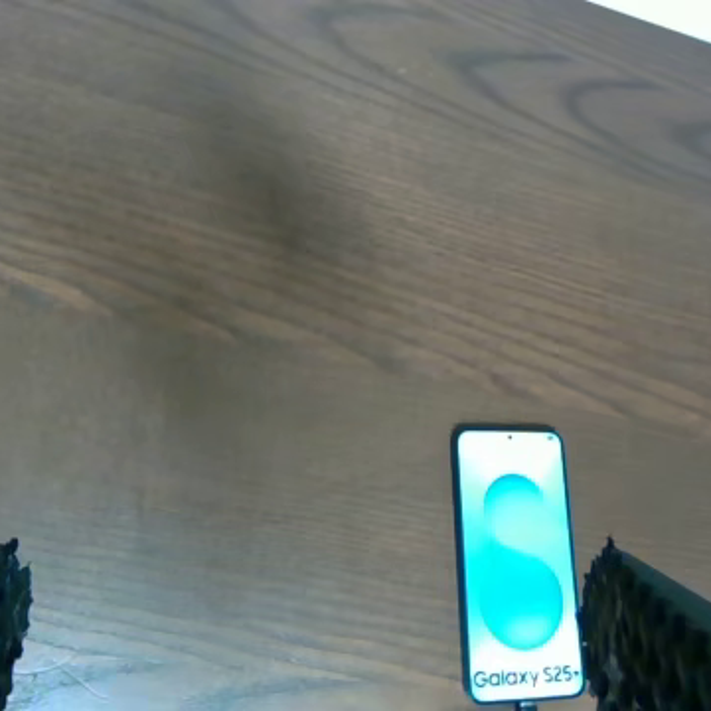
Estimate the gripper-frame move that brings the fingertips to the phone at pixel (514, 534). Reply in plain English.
Shift 124 millimetres right, 197 millimetres down and 232 millimetres forward.
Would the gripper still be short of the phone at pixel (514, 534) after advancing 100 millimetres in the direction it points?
yes
